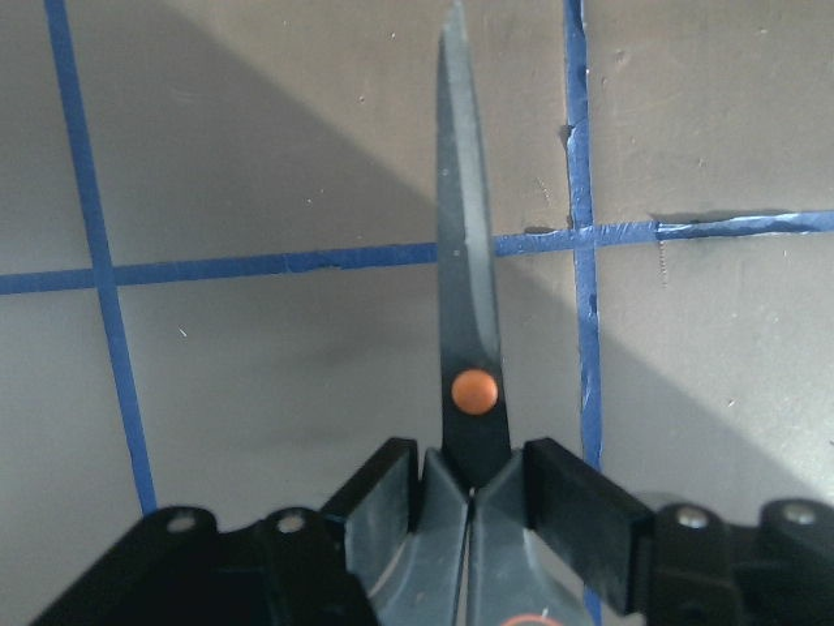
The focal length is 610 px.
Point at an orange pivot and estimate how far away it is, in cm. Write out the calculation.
Pixel: (473, 387)
Opposite edges: (451, 392), (498, 392)
Size in pixels = 498 - 451 = 47 px
True size: about 1.1 cm
Distance from the camera = focal length * true size / size in pixels = 610 * 1.1 / 47 = 14.3 cm
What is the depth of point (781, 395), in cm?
31.2
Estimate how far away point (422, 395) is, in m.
0.314
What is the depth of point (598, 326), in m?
0.305
